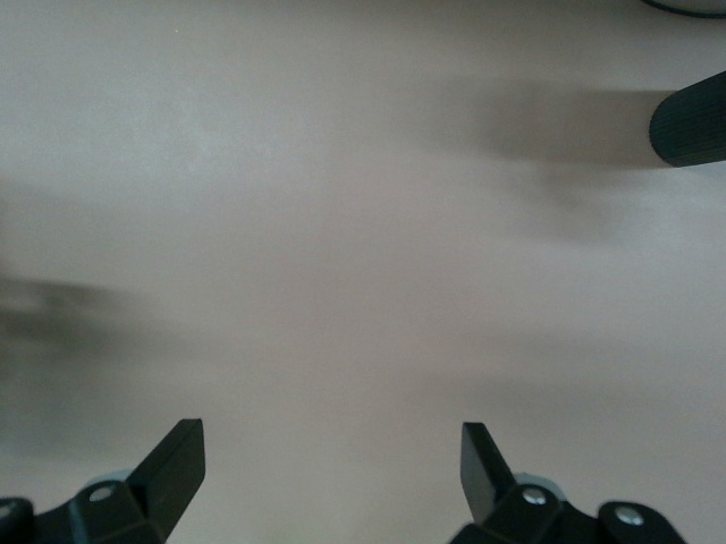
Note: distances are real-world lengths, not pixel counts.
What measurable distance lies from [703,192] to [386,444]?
538 millimetres

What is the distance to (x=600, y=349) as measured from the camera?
0.592 m

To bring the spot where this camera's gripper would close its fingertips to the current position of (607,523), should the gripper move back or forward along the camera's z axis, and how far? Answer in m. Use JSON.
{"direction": "back", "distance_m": 0.069}

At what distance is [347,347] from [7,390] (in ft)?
1.620

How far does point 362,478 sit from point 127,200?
19.86 inches

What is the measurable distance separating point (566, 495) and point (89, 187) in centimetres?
78.6

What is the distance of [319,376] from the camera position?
0.608m

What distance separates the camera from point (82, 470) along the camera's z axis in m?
0.638

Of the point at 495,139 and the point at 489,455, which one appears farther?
the point at 495,139

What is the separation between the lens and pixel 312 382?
23.99 inches

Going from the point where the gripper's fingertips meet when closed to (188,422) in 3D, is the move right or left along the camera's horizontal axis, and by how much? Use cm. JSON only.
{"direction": "left", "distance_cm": 5.5}

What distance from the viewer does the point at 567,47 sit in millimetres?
540

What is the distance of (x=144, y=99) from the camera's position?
563mm

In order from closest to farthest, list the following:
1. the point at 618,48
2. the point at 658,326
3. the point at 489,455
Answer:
the point at 489,455, the point at 618,48, the point at 658,326

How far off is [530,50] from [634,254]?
0.295 meters

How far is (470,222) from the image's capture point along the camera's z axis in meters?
0.573

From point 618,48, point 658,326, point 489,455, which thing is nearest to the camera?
point 489,455

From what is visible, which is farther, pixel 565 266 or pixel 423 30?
pixel 565 266

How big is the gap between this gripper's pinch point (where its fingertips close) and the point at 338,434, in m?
0.486

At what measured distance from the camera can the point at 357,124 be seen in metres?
0.560

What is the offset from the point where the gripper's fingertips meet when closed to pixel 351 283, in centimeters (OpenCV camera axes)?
(-0.9, -4.6, 42.5)

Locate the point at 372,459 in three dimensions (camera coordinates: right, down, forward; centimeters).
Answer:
(1.0, 26.5, 62.3)

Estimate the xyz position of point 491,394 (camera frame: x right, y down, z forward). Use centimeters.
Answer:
(17.4, 16.8, 60.5)

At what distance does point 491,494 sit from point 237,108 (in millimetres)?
558

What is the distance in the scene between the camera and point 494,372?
600 millimetres

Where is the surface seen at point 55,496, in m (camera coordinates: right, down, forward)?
(-0.461, 0.332, 0.645)

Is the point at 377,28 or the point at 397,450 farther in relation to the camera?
the point at 397,450
